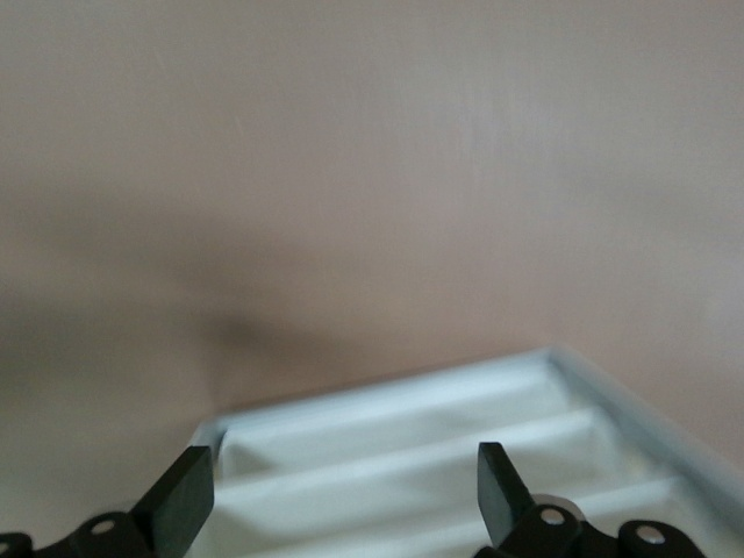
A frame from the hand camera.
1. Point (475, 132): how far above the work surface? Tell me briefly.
Its height is 0.0 cm.
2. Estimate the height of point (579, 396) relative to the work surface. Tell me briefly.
Its height is 5.6 cm.
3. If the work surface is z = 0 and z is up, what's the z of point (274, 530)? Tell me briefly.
It's 9.5 cm up.
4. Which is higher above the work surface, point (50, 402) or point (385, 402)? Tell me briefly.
Point (385, 402) is higher.
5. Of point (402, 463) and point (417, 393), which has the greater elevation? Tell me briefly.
Point (402, 463) is higher.
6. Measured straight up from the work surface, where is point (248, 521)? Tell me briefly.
It's 9.6 cm up.
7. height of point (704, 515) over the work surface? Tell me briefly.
Its height is 16.8 cm.
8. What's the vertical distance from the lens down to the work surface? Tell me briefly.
It's 32.6 cm up.
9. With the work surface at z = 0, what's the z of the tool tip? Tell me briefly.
I'd estimate 18.2 cm.
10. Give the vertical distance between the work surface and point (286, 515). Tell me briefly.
Its height is 9.4 cm.
